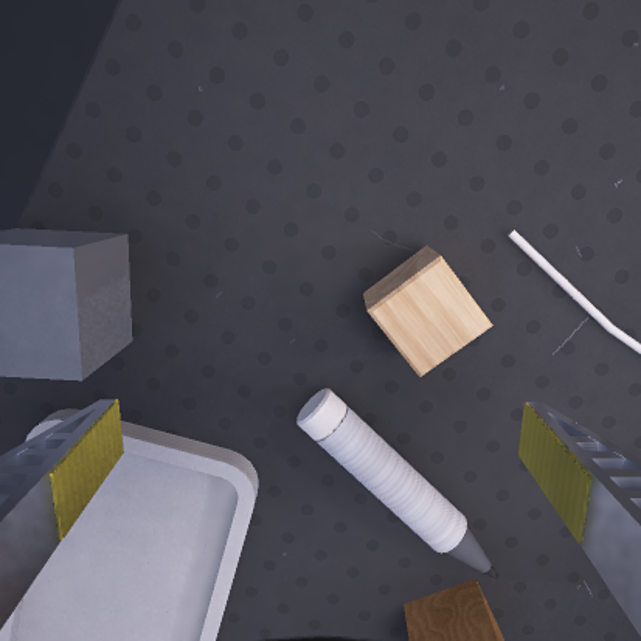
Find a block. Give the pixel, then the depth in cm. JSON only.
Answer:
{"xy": [460, 627], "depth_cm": 20.5}

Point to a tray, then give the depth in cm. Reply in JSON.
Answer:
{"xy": [132, 570], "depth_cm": 22.4}

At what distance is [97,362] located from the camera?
171mm

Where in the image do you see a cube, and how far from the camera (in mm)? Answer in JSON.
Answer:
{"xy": [426, 311], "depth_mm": 165}

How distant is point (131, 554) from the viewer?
22.2 centimetres

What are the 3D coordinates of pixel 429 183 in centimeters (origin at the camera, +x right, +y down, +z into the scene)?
(3.8, -4.8, 18.3)

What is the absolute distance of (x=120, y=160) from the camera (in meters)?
0.184

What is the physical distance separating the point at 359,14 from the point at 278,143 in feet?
0.159

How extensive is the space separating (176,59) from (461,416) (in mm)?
165

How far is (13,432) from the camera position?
0.213 meters

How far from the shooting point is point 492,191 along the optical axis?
18.3 centimetres

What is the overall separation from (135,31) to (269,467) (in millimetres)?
165

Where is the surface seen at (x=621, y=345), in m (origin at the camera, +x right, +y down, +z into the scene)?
(0.112, 0.009, 0.195)

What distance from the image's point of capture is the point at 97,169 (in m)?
0.185

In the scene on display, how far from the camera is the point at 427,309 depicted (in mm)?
165

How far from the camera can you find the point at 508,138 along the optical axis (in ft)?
0.584

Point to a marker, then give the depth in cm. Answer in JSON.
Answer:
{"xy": [391, 478], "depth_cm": 19.4}

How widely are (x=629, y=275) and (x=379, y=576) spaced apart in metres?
0.156
